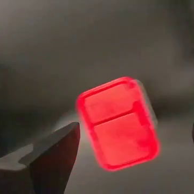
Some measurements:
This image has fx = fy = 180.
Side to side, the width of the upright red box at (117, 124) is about 4.9 cm.
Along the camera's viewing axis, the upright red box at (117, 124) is 13.1 cm out.
